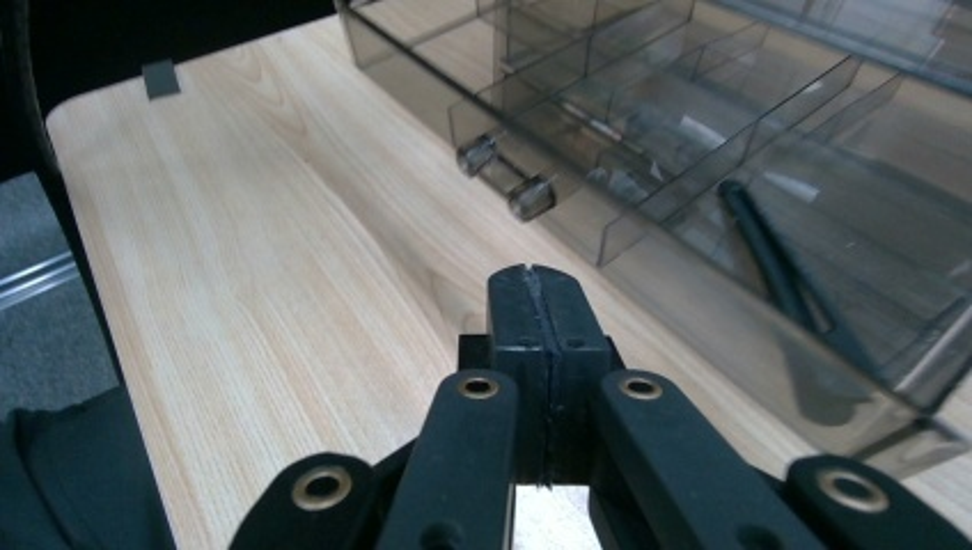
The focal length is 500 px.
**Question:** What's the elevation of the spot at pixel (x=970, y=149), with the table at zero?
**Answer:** 1.0 inches

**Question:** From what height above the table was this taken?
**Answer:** 6.9 inches

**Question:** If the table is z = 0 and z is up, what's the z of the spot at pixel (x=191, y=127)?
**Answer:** 0.0 inches

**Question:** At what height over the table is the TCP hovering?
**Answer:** 3.3 inches

